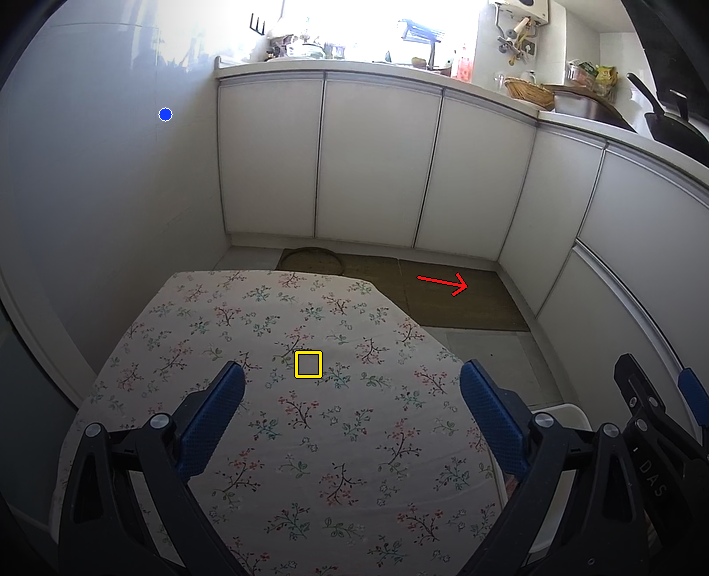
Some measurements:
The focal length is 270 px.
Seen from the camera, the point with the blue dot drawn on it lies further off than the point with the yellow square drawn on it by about 11 cm.
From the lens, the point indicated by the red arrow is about 104 cm away.
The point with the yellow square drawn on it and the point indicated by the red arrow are 84 cm apart.
